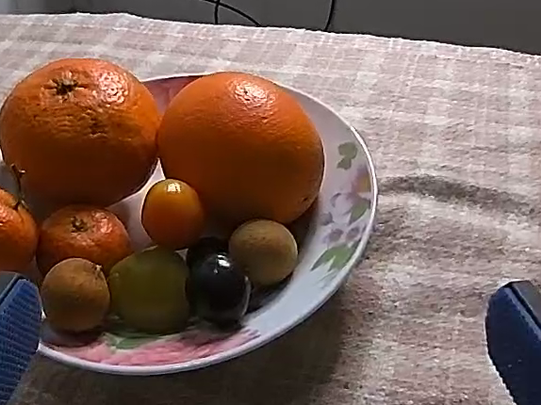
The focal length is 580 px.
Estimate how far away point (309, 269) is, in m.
0.211
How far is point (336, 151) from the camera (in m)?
0.258
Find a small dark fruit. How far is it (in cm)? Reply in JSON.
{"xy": [216, 282], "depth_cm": 19.3}
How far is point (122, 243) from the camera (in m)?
0.223
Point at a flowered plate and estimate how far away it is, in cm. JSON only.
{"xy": [336, 231], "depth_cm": 22.2}
